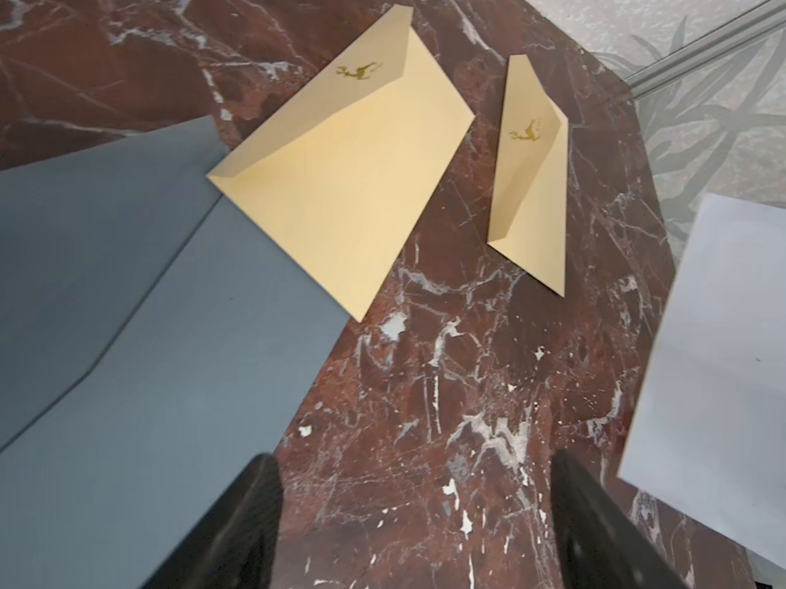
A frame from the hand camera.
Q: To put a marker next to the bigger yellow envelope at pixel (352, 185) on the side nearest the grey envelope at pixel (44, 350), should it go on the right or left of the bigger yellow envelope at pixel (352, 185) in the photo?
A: left
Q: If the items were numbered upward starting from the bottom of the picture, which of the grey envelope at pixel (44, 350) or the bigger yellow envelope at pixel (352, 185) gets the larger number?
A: the bigger yellow envelope
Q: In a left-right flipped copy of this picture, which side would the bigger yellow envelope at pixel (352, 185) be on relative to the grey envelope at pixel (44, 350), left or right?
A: left
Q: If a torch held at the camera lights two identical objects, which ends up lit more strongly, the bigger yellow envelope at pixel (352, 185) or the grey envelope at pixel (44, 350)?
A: the grey envelope
